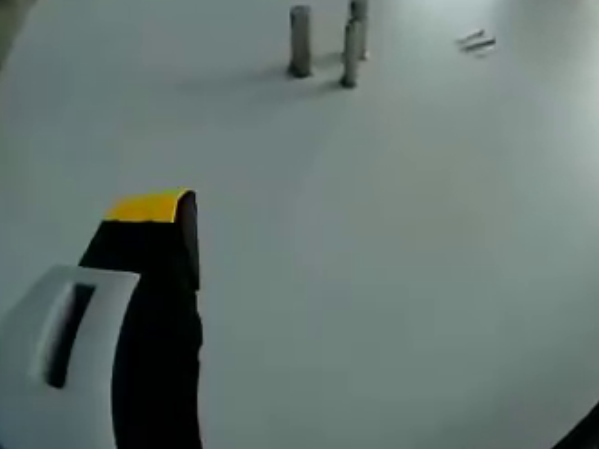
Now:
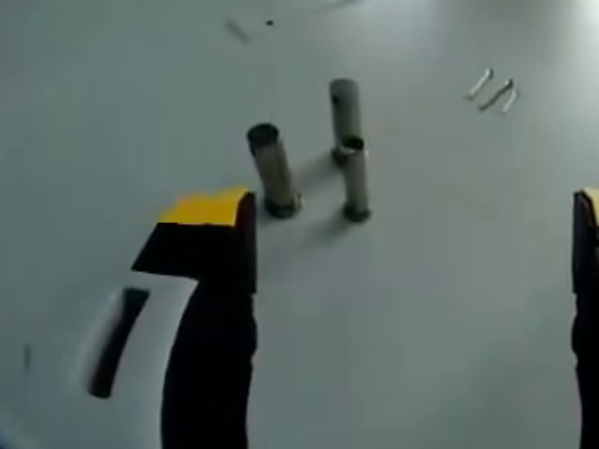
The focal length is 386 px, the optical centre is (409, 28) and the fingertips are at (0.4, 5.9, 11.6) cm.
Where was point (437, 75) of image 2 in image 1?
[441, 27]
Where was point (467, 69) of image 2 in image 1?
[465, 26]
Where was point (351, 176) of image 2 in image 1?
[348, 48]
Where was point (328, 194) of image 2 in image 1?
[333, 70]
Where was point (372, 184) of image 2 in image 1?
[362, 70]
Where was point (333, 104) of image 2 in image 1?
[351, 8]
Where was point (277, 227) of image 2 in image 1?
[289, 83]
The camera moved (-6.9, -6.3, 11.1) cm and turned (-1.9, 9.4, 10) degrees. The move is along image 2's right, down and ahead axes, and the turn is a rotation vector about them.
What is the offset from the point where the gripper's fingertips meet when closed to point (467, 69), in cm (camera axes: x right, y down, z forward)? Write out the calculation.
In image 1: (465, 26)
Lens distortion: small
Without the rotation = (465, 26) rotated by (1.9, -9.4, -10) degrees = (399, 9)
Disparity in x = 399 - 467 = -68 px
Pixels from centre = 399 - 409 = -10 px
Depth = (focal length * move right - pixels from centre * move ahead) / disparity = (386 * (-6.9) - (-10) * 11.1) / (-68) = (-2663.4 - (-111)) / (-68) = -2552.4 / (-68) = 37.5 cm
Right of the camera = (x - centre x) * depth / focal length = (467 - 409) * 37.5 / 386 = 5.6 cm
Down from the camera = (y - centre y) * depth / focal length = (69 - 28) * 37.5 / 386 = 4.0 cm
Offset = (right, down, depth) - fingertips = (5.6, 4.0, 37.5) - (0.4, 5.9, 11.6) = (5.2, -1.9, 25.9) cm
Between the fingers? no
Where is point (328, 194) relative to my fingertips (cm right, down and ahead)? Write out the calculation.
In image 1: (333, 70)
Lens distortion: too large to triangulate
Estimated depth ≈ 23.5 cm
Right of the camera ≈ -5.4 cm
Down from the camera ≈ 11.0 cm
Offset = (right, down, depth) - fingertips = (-5.4, 11.0, 23.5) - (0.4, 5.9, 11.6) = (-5.8, 5.1, 11.9) cm
Between the fingers? no
